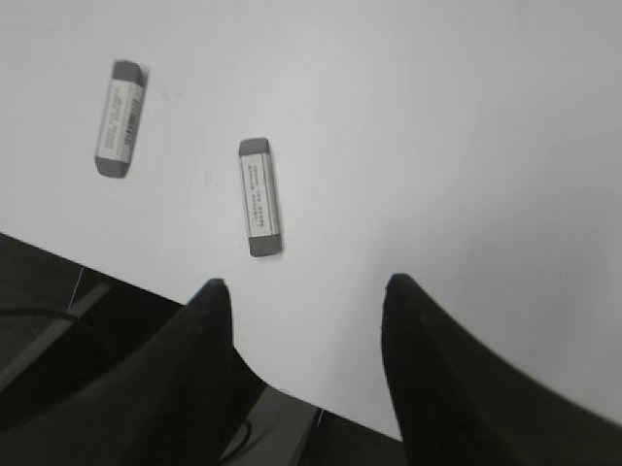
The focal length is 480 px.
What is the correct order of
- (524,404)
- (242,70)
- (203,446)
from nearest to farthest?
(524,404) → (203,446) → (242,70)

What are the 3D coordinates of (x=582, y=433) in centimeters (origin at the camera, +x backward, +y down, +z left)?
(-6.0, 2.8, -3.4)

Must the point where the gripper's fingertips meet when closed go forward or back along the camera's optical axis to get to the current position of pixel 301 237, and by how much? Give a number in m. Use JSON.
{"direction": "forward", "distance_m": 0.132}

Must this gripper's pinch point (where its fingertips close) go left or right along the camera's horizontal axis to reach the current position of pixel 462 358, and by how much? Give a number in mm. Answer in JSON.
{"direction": "right", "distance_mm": 27}

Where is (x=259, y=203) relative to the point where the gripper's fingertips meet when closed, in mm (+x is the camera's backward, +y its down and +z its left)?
(-124, -31, 27)

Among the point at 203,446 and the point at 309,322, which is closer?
the point at 203,446

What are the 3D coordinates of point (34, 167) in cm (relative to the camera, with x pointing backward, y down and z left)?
(-27.4, -2.7, 15.9)

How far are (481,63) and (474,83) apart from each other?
11mm

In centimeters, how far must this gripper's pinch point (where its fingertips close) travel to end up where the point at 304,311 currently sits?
13.4

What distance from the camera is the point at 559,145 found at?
0.778 ft

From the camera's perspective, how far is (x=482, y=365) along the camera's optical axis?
3.15 inches

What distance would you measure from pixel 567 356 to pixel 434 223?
3.53 inches

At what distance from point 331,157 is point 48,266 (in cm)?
81.2

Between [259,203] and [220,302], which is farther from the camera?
[259,203]

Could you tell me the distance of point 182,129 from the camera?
0.263 m

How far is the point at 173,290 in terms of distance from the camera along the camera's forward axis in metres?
0.261

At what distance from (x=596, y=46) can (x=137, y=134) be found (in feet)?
0.795

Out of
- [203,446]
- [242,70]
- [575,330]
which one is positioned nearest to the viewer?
[203,446]

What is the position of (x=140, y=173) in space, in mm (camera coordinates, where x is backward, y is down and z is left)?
(-265, -23, 96)

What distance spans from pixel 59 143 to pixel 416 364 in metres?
0.252

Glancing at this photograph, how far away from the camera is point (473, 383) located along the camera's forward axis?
0.074m

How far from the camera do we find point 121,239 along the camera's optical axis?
0.873ft

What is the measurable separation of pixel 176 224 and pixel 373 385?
0.136m

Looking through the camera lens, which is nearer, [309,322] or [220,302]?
[220,302]

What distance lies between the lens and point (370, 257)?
0.813 feet

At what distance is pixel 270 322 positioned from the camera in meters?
0.255

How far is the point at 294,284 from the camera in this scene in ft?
0.830
